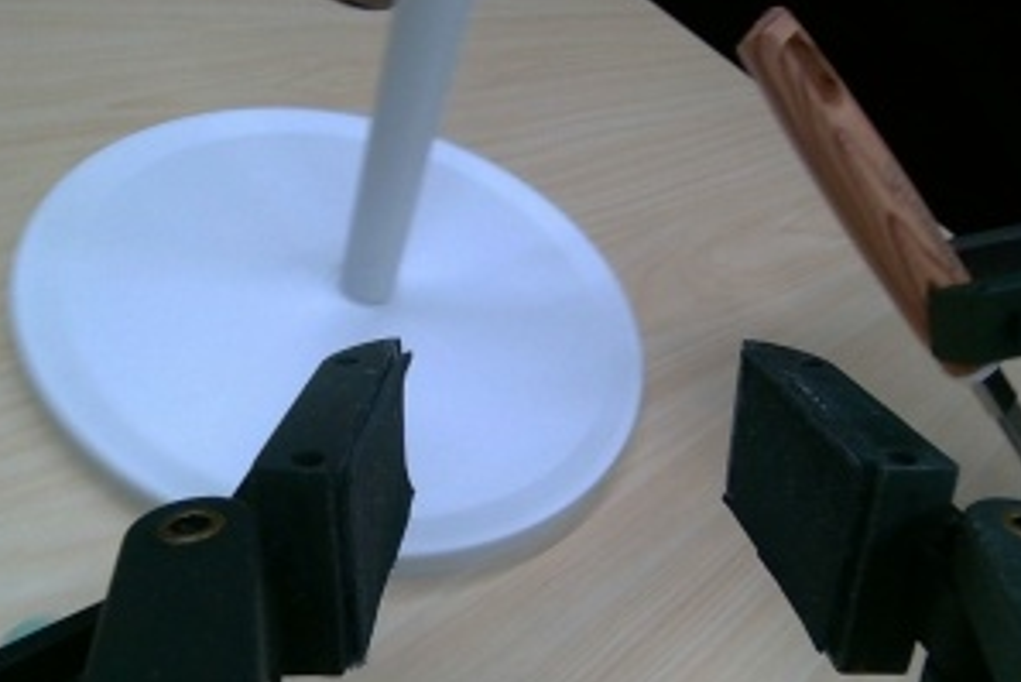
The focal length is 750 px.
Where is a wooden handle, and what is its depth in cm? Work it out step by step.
Position in the image: (895, 231)
Endpoints: (825, 190), (888, 149)
Size in pixels = √((888 - 825)² + (190 - 149)²) = 75 px
Real size ≈ 1.9 cm
Depth = focal length · real size / size in pixels = 750 · 1.9 / 75 = 19.0 cm
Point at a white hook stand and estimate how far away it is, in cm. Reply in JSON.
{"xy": [217, 262], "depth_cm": 24.4}
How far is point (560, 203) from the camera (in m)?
0.35
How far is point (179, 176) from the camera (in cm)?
26.4
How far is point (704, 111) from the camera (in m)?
0.47
